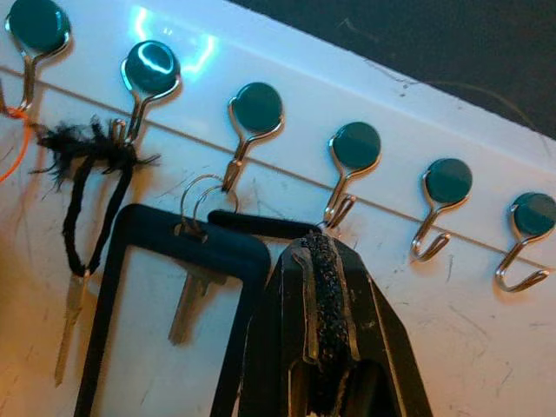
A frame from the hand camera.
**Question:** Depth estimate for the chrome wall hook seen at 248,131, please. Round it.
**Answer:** 0.14 meters

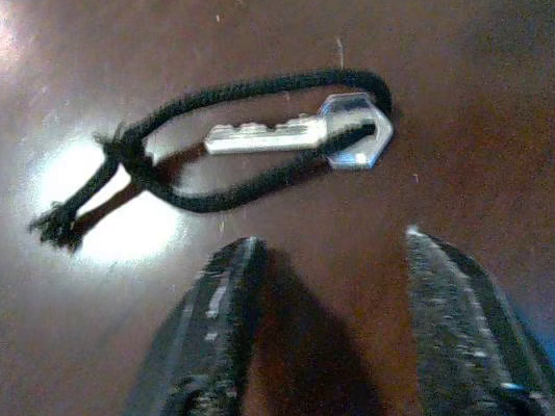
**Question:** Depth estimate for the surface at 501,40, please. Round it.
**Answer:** 0.13 meters

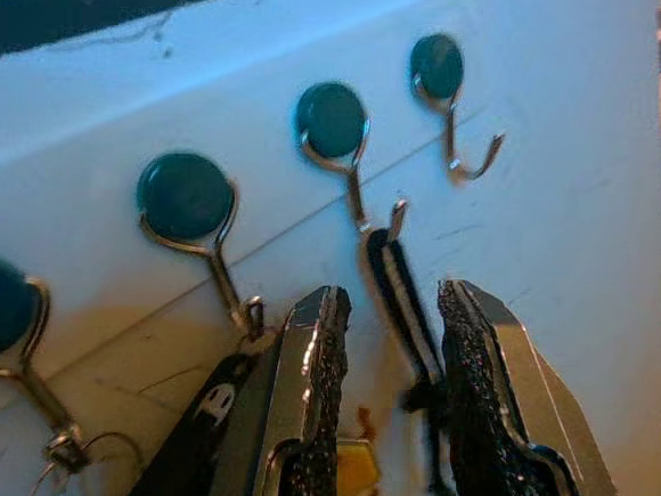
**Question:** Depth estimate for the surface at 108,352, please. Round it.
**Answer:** 0.09 meters

